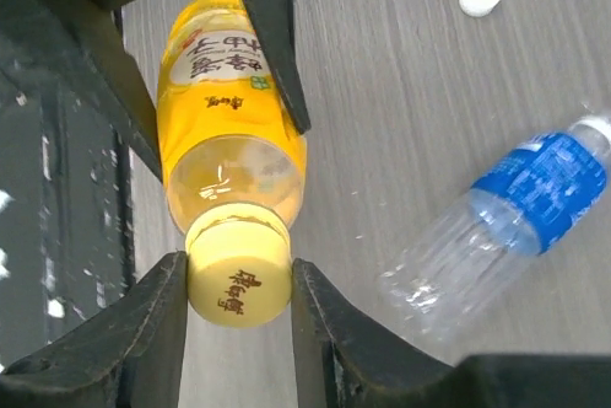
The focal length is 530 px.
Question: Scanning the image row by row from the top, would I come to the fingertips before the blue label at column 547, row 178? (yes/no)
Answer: No.

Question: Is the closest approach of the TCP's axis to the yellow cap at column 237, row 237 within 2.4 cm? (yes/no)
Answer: Yes

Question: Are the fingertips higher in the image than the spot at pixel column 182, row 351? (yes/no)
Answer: Yes.

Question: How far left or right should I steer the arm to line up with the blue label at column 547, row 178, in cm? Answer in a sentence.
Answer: Relative to the jaws, the side-to-side position of the blue label at column 547, row 178 is 19.9 cm right.

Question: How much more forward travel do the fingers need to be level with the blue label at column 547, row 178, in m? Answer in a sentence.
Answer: For the fingertips to be even with the blue label at column 547, row 178, the arm must advance 0.155 m.

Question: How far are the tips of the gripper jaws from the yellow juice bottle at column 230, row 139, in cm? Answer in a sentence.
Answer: From the fingertips, the distance to the yellow juice bottle at column 230, row 139 comes to 4.5 cm.

